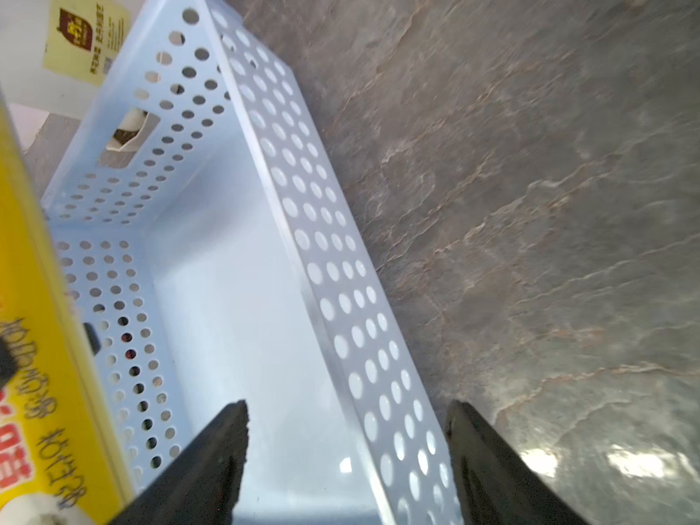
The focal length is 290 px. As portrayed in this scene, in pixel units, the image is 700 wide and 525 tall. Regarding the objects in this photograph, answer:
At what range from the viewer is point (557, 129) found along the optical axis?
135 mm

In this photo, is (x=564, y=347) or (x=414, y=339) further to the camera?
(x=414, y=339)

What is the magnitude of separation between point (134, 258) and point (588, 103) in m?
0.365

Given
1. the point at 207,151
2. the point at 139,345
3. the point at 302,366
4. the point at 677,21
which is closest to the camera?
the point at 677,21

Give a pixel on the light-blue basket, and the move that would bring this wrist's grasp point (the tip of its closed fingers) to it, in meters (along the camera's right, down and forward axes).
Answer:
[332, 281], offset (-0.006, -0.041, 0.034)

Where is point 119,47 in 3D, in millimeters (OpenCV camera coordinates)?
(-190, -166, 234)

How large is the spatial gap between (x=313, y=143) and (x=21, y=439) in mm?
169

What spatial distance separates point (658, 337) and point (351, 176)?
6.34 inches

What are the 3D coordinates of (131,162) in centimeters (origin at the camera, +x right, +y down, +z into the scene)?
(-16.8, -7.1, 22.0)

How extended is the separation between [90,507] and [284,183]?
133 mm

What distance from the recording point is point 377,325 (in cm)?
14.9

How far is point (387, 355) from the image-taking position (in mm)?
145

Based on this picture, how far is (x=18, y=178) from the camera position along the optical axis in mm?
119

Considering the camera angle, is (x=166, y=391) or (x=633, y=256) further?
(x=166, y=391)

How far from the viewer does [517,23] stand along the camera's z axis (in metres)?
0.141

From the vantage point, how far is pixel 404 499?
10.9 centimetres

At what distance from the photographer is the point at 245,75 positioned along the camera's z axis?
142 millimetres

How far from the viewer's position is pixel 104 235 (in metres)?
0.273
